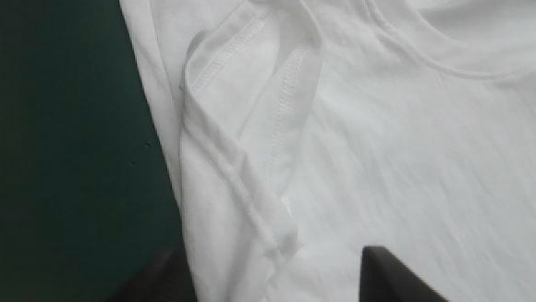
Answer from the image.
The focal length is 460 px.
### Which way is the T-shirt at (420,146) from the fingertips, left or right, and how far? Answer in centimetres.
9.6 right

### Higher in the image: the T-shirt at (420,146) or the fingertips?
the T-shirt at (420,146)

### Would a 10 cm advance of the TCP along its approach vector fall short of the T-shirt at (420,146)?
yep

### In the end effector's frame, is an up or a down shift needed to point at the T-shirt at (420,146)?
down

